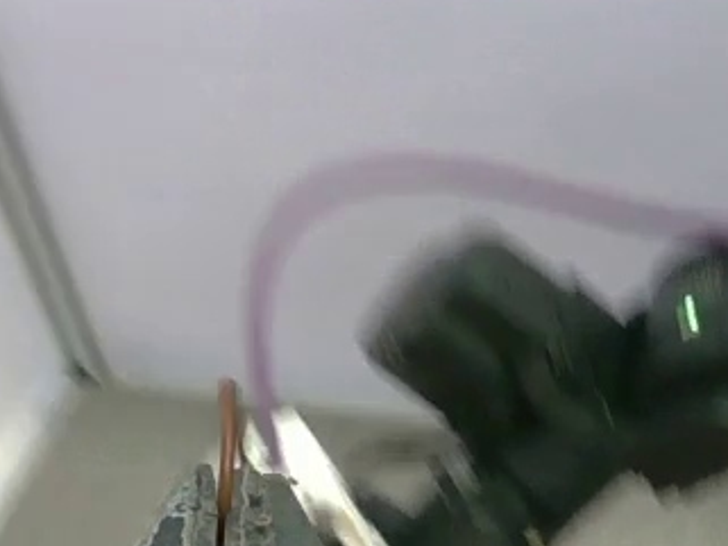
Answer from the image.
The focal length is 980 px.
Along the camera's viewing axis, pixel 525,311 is 15.0 in out.
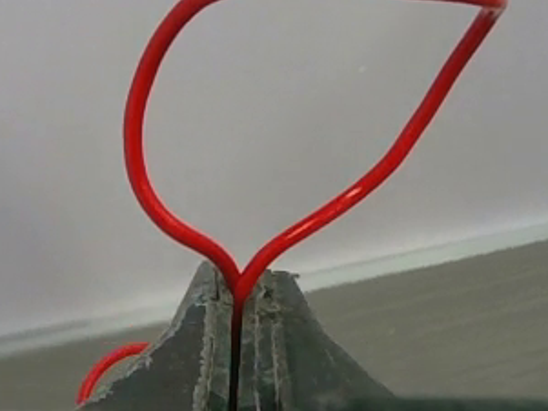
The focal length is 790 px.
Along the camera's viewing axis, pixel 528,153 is 32.0 in out.
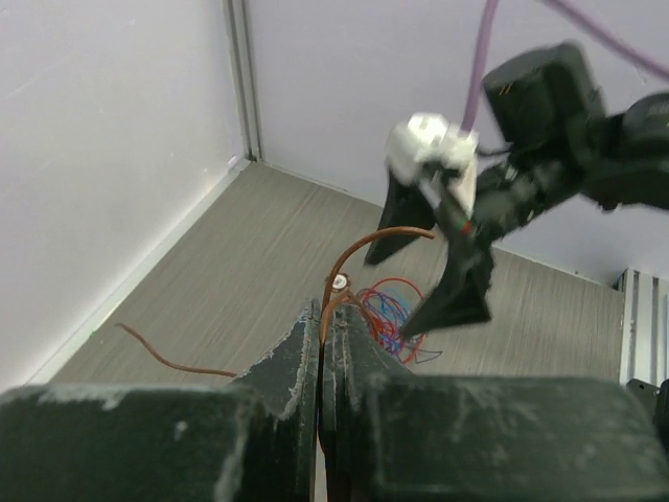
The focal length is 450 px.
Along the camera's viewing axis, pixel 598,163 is 13.0 in out.
